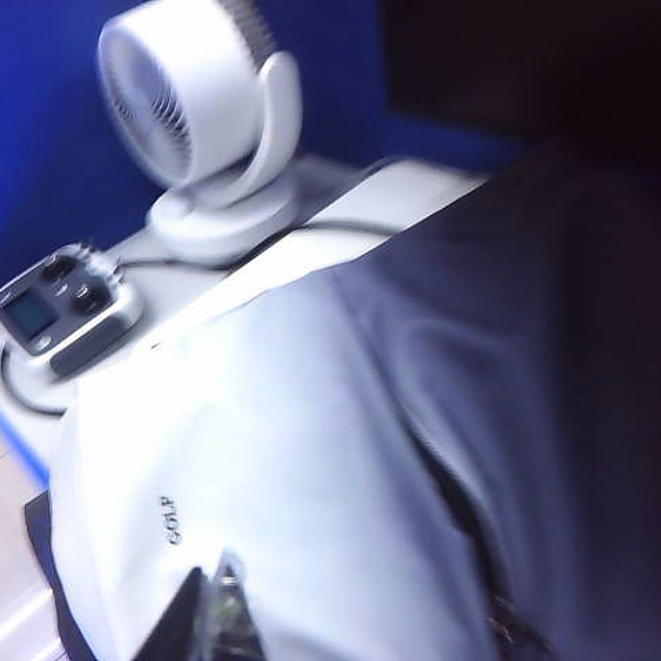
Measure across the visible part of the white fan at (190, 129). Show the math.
Actual size ≈ 23.8 cm
Opposite edges: (131, 150), (300, 93)
Size in pixels = √((300 - 131)² + (150 - 93)²) = 178 px
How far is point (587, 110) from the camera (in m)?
0.491
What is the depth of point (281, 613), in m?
0.329
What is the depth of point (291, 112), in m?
0.775
